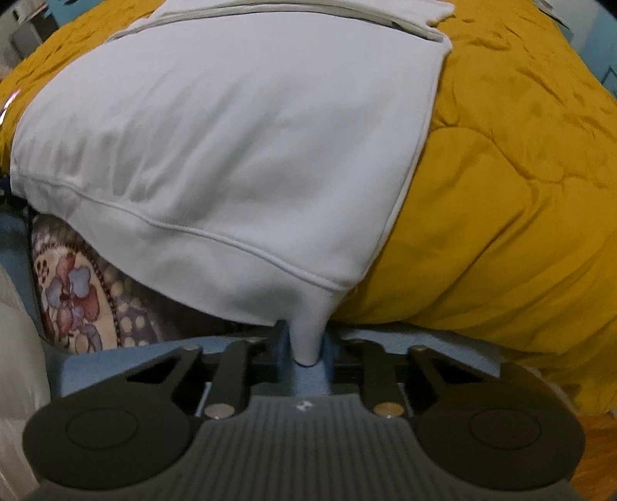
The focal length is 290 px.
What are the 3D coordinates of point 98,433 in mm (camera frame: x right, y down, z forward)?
(-44, 37, 42)

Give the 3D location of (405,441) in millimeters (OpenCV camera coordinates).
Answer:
(20, 37, 48)

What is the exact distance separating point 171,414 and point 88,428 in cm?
2.1

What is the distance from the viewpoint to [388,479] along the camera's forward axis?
0.039m

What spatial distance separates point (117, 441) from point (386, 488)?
0.053 meters

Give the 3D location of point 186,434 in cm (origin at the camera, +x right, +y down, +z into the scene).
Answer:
(-2.4, 3.5, 4.7)

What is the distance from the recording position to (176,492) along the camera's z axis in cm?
3.3

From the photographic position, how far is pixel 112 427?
44mm

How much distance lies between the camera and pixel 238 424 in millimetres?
54

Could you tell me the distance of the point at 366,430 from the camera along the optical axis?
2.04 inches

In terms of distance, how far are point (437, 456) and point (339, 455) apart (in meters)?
0.019

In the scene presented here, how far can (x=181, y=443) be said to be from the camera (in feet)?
0.147

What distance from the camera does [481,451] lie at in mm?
40

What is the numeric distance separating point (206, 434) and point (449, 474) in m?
0.049

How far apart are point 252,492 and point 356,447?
22 millimetres

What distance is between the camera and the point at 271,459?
44mm

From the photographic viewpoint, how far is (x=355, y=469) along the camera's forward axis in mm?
42
